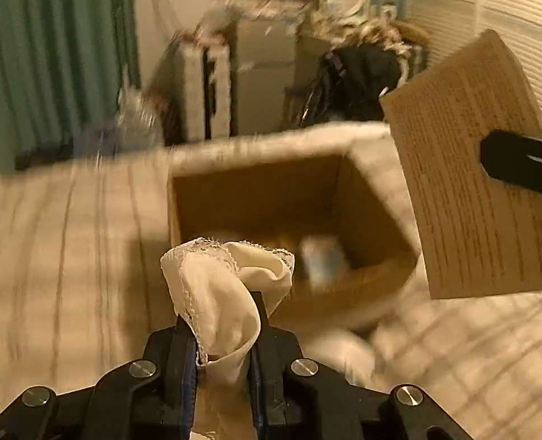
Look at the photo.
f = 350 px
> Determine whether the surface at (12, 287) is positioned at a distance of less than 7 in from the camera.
No.
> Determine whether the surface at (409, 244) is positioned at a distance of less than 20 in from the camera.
Yes.
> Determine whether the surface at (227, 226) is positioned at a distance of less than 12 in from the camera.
No.
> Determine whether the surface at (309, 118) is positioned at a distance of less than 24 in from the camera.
No.
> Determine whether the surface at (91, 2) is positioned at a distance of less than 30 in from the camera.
No.
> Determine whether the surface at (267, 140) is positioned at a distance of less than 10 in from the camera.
No.
